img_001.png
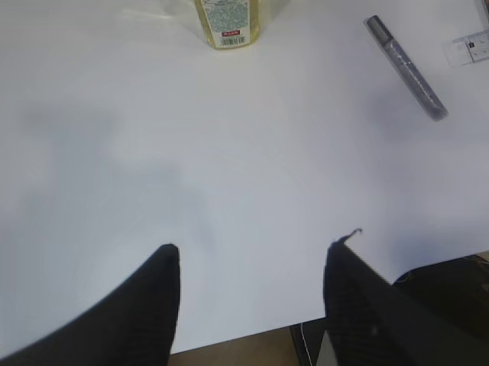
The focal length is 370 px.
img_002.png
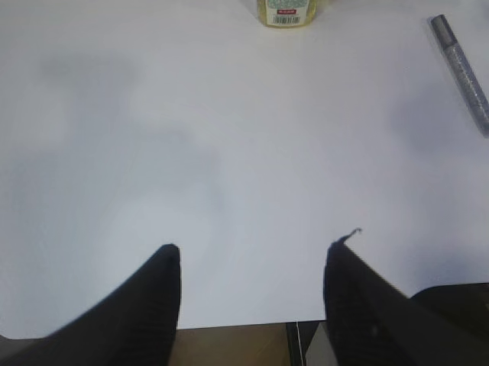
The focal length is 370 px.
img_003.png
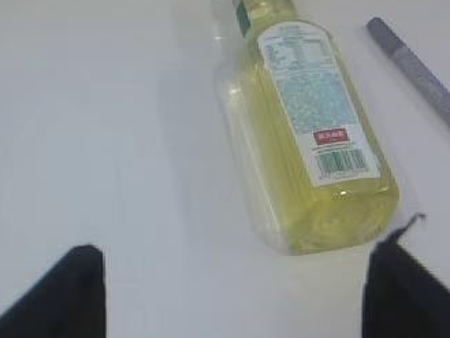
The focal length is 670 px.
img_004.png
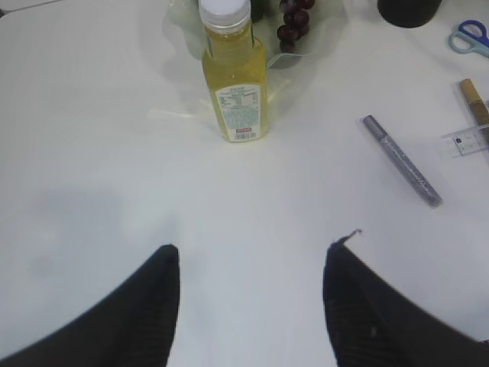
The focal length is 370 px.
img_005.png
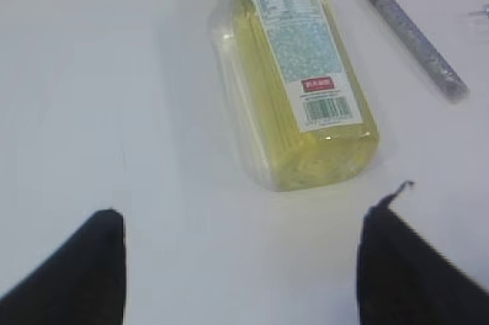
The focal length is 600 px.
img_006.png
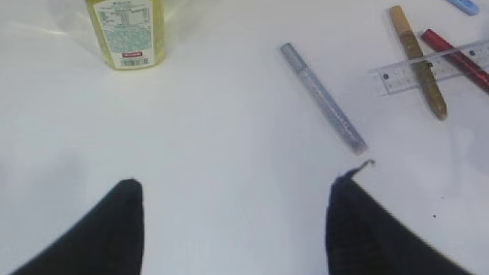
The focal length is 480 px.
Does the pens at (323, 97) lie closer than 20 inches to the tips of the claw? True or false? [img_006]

true

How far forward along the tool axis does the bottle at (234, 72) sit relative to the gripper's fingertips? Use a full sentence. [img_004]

Only counting the approach direction, the bottle at (234, 72) is forward of the fingertip plane by 9.6 inches.

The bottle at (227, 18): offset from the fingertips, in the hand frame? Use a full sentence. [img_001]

Getting the fingertips onto the bottle at (227, 18) requires moving 0.8 inches left, 3.1 inches up and 10.7 inches forward.

